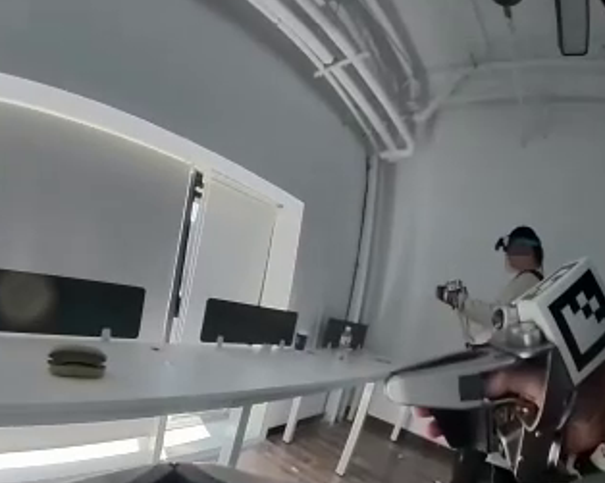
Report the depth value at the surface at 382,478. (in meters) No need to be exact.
roughly 1.79 meters
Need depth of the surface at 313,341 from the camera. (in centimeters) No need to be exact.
roughly 246 centimeters
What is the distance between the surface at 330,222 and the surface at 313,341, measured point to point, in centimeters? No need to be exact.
roughly 103 centimeters
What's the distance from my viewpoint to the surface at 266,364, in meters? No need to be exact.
roughly 1.29 meters
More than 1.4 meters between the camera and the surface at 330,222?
yep
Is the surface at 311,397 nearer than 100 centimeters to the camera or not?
nope
